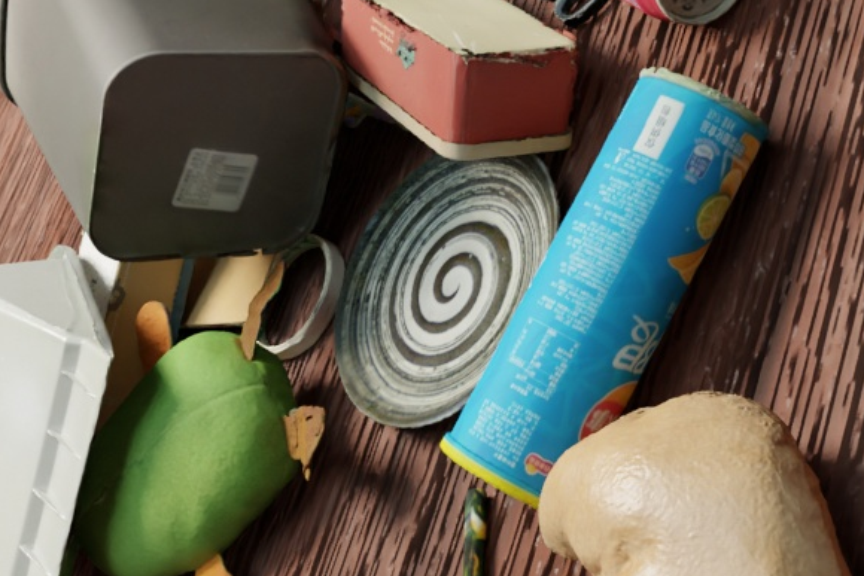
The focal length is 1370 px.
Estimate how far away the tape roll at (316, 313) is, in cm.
90.6
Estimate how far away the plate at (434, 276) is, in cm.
78.8
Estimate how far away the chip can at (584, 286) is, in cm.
65.9
